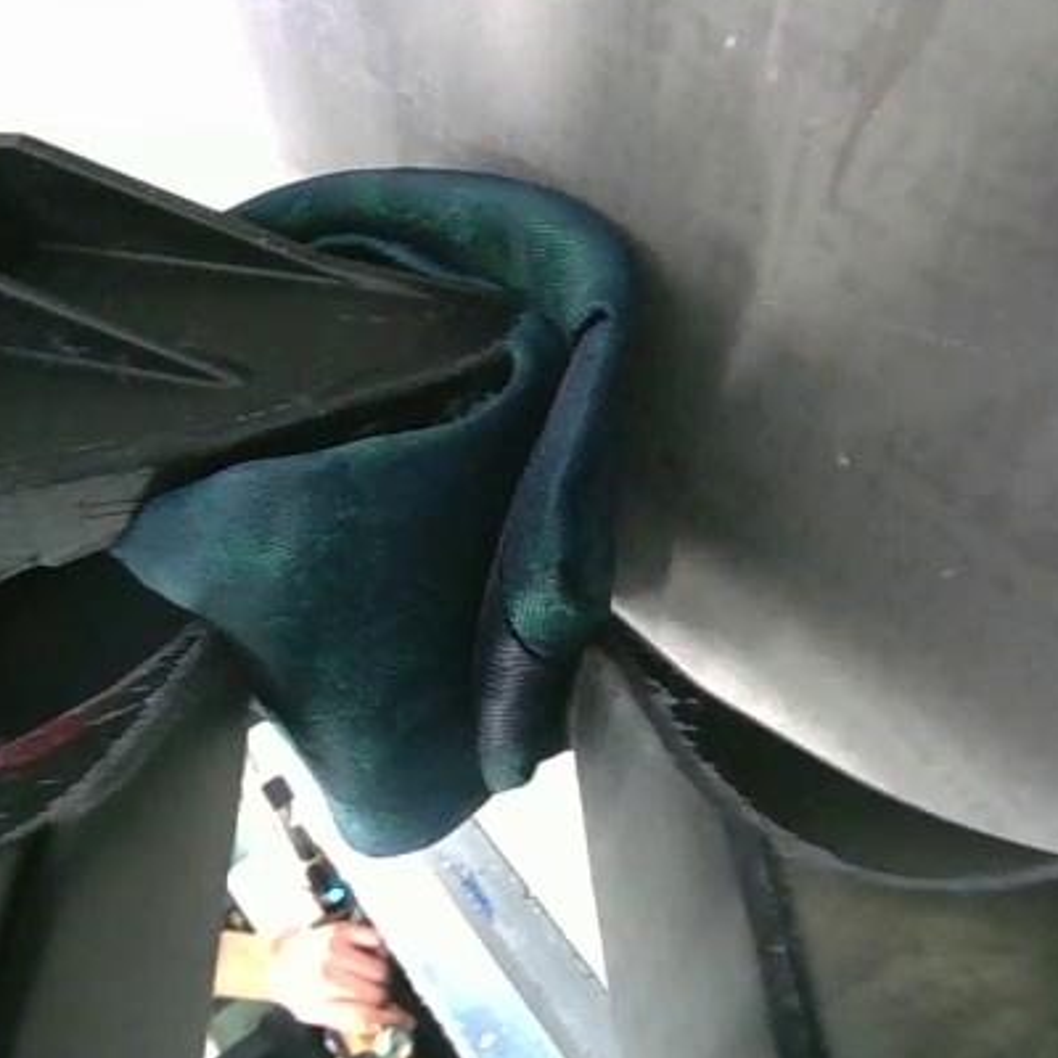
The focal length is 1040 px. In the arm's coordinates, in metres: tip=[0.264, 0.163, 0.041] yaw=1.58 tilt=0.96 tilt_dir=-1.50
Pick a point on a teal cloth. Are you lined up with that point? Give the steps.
Teal cloth: at (413, 580)
Spot straight below the gripper: (577, 523)
Gap right in the image ~ 0.008 m (measured parallel to the ground, though from here the point appears left of the landing spot)
Gap up in the image ~ 0.027 m (measured parallel to the ground, though from here the point appears below the landing spot)
Image right, in the arm's axes = (cos(yaw), sin(yaw)) = (cos(1.58), sin(1.58)) = (-0.009, 1.000)
Image up, in the arm's axes = (-sin(yaw), cos(yaw)) = (-1.000, -0.009)
Move = gap right * image right + gap up * image up = 0.008 * (-0.009, 1.000) + 0.027 * (-1.000, -0.009) = (-0.027, 0.008) m
New position = tip + move = (0.264, 0.163) + (-0.027, 0.008) = (0.237, 0.171) m
Distance to move = sqrt((-0.027)**2 + 0.008**2) = 0.028 m
Lined up (within 0.02 m)? 0.028 >= 0.02, so no
